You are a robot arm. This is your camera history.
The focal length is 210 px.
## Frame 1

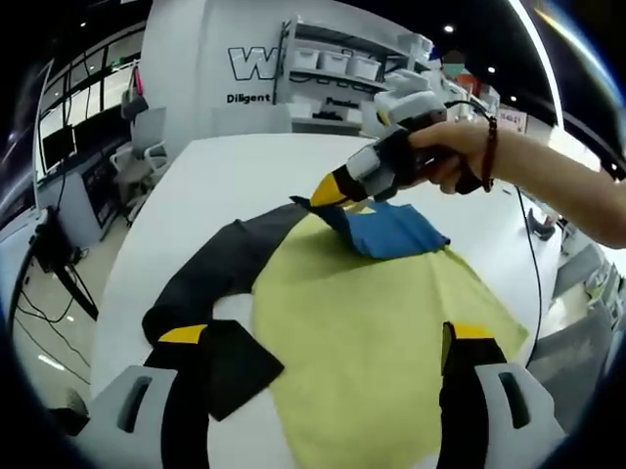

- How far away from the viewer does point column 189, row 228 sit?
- Around 30.2 cm.
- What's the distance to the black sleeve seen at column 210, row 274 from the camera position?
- Around 22.8 cm.
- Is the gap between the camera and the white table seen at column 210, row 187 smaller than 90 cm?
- Yes.
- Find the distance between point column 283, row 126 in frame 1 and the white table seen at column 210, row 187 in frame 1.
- Around 79.6 cm.
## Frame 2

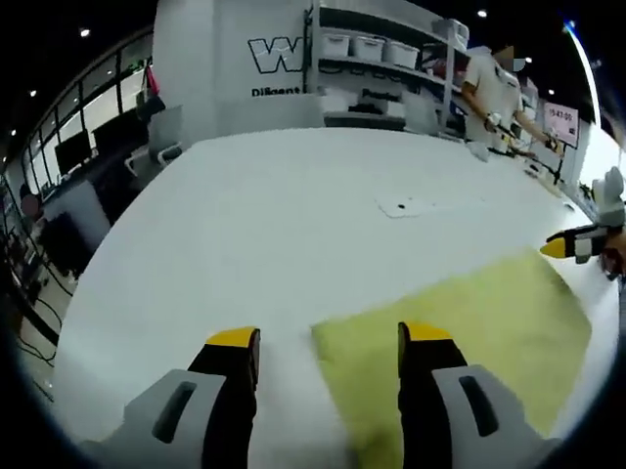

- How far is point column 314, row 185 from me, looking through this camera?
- Around 32.1 cm.
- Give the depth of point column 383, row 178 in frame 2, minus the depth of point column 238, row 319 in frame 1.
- 15.4 cm.
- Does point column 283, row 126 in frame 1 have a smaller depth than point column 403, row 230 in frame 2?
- No.
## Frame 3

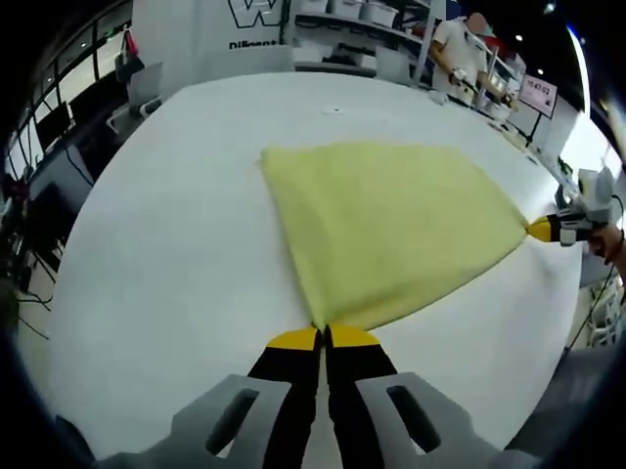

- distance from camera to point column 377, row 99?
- Around 49.2 cm.
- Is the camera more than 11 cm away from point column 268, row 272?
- Yes.
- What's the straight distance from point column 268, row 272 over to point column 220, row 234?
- Around 5.6 cm.
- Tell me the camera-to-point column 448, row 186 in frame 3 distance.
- Around 22.5 cm.
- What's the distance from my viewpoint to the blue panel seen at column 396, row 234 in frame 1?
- Around 35.1 cm.
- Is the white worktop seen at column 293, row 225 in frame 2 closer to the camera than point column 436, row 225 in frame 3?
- No.
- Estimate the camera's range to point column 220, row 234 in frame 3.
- Around 16.2 cm.
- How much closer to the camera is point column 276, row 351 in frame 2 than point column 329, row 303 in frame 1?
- 10.1 cm.
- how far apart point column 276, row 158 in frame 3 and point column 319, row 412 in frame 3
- Around 23.6 cm.
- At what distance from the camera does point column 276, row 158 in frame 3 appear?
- Around 22.0 cm.
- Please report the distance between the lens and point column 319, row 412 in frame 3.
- Around 8.8 cm.
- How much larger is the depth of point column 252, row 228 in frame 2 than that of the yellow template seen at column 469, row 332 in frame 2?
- Around 11.2 cm.
